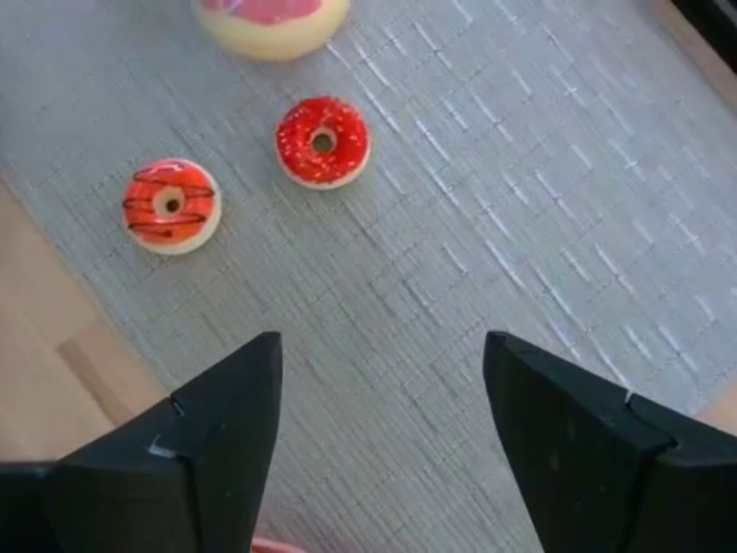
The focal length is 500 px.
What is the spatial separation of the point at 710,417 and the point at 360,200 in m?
0.234

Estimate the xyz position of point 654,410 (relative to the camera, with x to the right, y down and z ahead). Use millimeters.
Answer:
(41, 19, 72)

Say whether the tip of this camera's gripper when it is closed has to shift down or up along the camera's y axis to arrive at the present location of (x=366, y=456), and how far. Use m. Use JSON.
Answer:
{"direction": "down", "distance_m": 0.078}

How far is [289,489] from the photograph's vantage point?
0.264 meters

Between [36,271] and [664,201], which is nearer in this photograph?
[36,271]

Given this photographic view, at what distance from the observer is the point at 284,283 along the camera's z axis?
273 millimetres

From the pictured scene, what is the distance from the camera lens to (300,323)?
0.891ft

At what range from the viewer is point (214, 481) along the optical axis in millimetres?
63

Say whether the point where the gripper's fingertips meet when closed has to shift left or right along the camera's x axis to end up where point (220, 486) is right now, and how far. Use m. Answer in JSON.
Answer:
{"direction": "left", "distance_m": 0.026}

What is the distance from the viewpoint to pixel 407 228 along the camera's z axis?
0.282 meters

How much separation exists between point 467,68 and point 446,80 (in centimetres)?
1.5

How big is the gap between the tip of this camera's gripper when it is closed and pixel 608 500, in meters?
0.050

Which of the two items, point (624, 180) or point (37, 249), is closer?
point (37, 249)

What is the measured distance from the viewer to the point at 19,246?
260mm

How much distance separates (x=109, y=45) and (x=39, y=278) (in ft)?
0.446

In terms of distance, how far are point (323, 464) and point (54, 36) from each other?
0.921ft

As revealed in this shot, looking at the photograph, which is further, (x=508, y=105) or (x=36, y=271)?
(x=508, y=105)

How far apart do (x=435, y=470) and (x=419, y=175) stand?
0.534 feet

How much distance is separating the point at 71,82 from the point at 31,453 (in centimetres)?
20.2

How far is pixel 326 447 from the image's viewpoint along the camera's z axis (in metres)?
0.268

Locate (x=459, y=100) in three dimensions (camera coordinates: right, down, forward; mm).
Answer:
(52, -101, 291)

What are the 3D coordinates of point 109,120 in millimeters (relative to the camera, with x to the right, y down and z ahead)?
(-144, -86, 271)

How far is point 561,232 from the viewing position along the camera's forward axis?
0.290 m

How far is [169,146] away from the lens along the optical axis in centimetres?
27.3

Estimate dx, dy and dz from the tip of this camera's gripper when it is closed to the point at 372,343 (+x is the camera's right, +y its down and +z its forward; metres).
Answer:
(-0.004, 0.018, 0.165)
